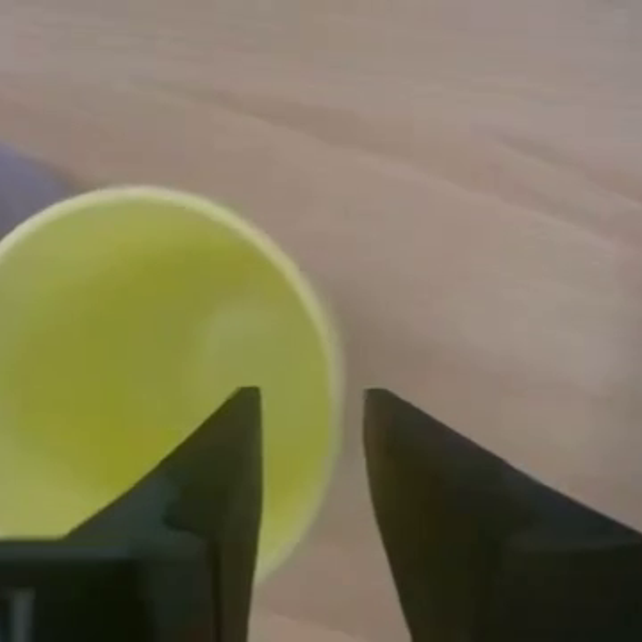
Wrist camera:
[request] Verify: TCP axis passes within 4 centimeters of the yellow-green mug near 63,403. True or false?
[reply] False
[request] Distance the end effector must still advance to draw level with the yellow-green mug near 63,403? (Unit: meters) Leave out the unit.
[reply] 0.037
